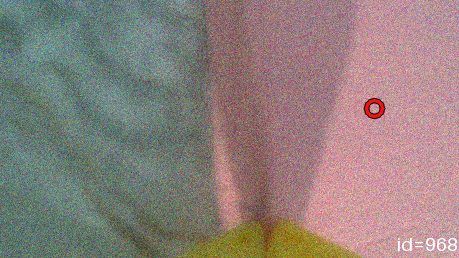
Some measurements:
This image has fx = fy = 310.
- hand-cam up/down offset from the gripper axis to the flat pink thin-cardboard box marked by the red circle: Up by 2.4 centimetres.
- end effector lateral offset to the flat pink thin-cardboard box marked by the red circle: Right by 4.4 centimetres.
